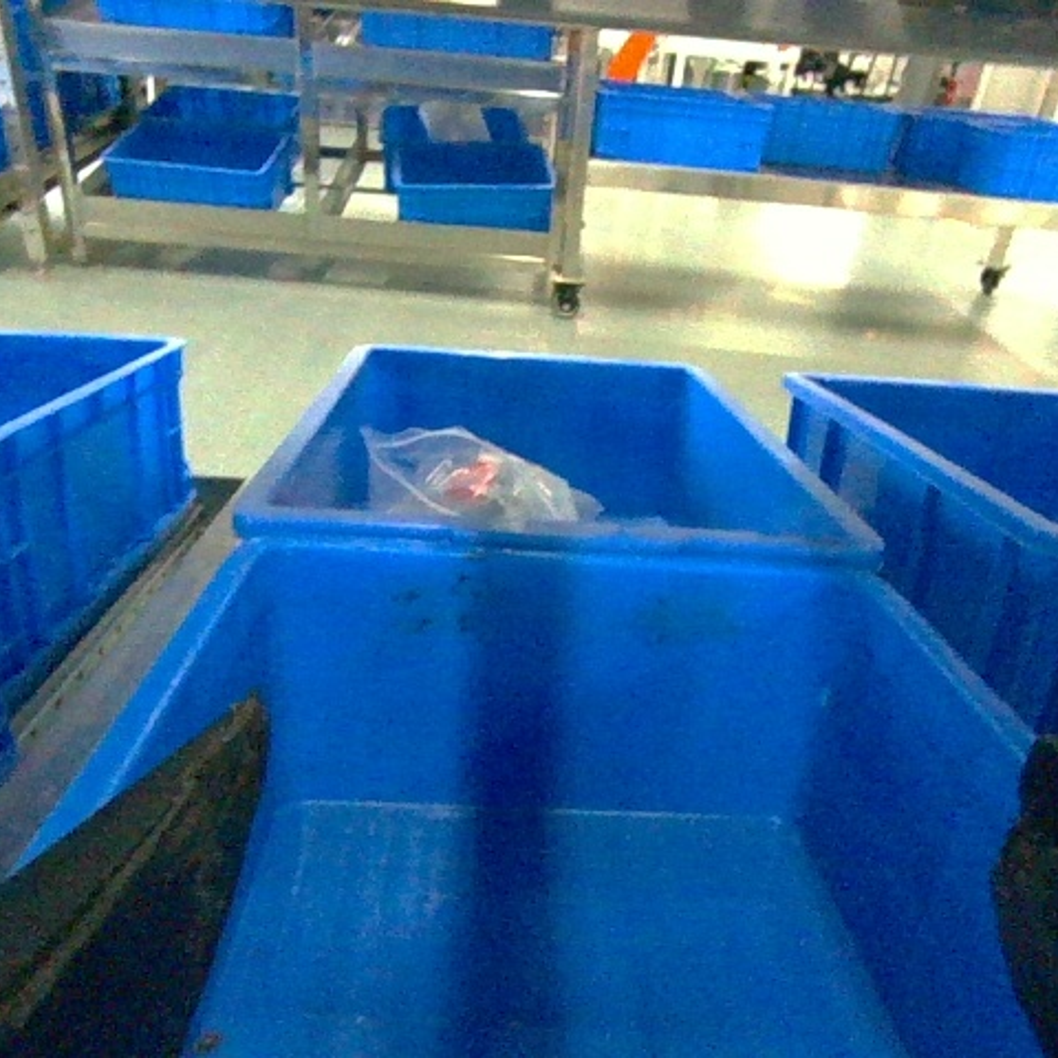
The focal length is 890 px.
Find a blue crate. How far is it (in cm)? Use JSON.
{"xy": [649, 439], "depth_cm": 91.0}
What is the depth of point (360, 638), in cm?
45.0
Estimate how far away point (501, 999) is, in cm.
39.0
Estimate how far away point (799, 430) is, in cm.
88.2
